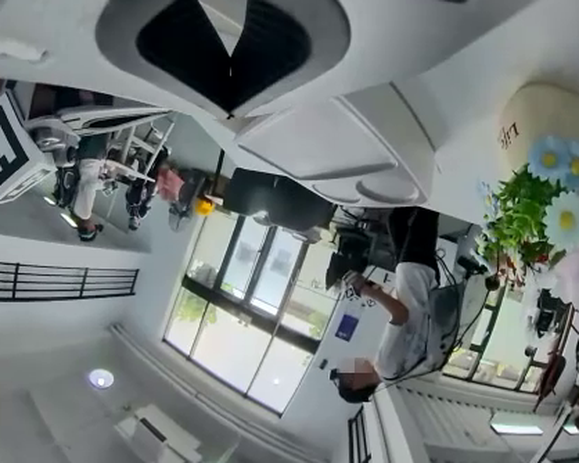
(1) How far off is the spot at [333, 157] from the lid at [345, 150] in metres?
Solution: 0.03
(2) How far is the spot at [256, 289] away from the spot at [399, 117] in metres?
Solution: 4.43
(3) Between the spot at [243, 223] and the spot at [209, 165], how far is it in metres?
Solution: 1.54
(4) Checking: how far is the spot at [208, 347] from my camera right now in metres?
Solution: 4.29
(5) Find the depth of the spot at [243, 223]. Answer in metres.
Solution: 4.60
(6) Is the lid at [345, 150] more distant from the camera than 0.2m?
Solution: yes
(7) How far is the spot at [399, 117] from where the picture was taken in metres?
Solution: 0.23
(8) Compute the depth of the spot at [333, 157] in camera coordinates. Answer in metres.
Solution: 0.28
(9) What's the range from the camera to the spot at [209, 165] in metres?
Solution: 3.58
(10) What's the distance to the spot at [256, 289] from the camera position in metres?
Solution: 4.37
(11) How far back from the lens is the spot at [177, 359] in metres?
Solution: 4.13
